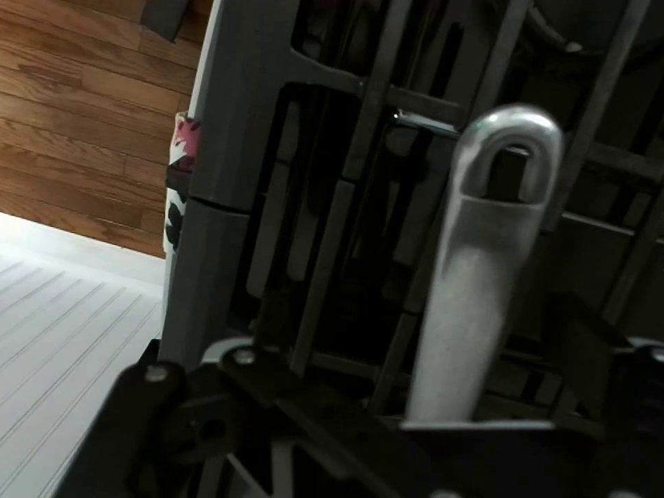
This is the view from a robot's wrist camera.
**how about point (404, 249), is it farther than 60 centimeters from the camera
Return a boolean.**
False

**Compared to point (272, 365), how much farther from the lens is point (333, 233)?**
Approximately 14.8 centimeters.

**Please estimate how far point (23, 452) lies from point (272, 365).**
Approximately 70.0 centimeters.

